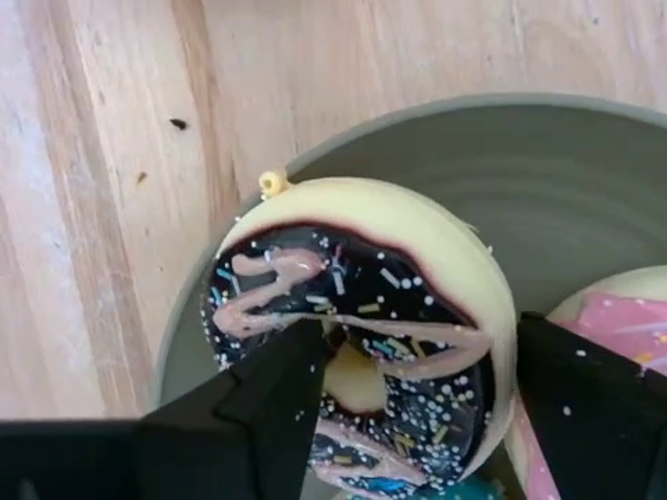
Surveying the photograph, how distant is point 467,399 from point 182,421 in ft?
0.171

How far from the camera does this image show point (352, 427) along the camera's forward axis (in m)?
0.098

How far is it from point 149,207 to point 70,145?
1.38 inches

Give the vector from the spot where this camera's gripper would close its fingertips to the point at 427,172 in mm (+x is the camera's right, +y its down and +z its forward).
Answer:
(4, -39, 9)

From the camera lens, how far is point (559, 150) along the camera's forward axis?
106 mm

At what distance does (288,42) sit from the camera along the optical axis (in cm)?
12.8

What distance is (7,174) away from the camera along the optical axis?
6.45 inches

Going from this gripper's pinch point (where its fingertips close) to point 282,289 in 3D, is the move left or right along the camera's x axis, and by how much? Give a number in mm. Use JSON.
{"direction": "left", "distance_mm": 31}

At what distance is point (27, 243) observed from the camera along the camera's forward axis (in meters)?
0.165

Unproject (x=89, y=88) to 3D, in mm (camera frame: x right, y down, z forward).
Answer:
(-77, -51, 149)

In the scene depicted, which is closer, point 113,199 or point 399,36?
point 399,36

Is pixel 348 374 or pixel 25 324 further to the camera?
pixel 25 324

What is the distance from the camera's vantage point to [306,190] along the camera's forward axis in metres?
0.096

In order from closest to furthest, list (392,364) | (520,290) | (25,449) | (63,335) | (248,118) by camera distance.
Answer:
(25,449), (392,364), (520,290), (248,118), (63,335)

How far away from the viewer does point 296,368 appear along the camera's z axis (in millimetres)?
79

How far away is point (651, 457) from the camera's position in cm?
5.4

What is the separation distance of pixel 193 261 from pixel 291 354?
0.077 metres

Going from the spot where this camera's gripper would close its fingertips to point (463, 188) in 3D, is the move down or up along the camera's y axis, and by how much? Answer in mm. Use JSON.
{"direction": "up", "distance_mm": 35}

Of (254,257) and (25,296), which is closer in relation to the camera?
(254,257)

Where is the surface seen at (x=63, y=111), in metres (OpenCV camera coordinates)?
(-0.087, -0.045, 0.154)

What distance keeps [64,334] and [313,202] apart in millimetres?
122

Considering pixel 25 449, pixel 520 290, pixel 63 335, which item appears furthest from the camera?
pixel 63 335

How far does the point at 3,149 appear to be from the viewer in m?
0.163

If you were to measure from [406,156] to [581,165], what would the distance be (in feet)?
0.142

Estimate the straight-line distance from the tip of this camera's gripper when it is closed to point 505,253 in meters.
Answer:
0.030

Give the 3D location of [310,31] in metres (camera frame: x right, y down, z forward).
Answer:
(-0.006, -0.060, 0.125)

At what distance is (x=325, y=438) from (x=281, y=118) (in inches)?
3.40
